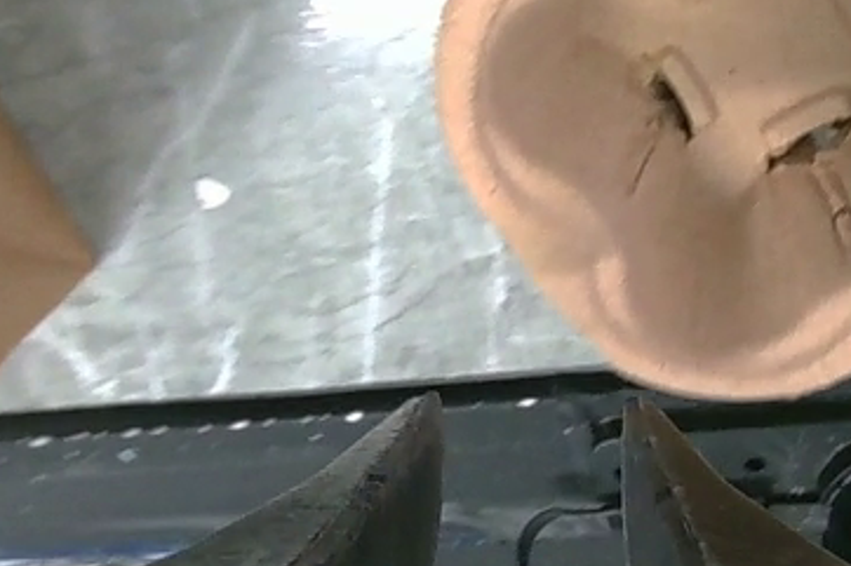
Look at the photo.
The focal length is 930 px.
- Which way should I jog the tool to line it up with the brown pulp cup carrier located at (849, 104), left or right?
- From what I can see, right.
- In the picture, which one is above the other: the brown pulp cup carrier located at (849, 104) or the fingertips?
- The brown pulp cup carrier located at (849, 104) appears above the fingertips in the picture.
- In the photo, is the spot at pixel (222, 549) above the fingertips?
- No.
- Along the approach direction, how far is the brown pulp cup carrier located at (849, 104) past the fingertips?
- Roughly 72 millimetres.
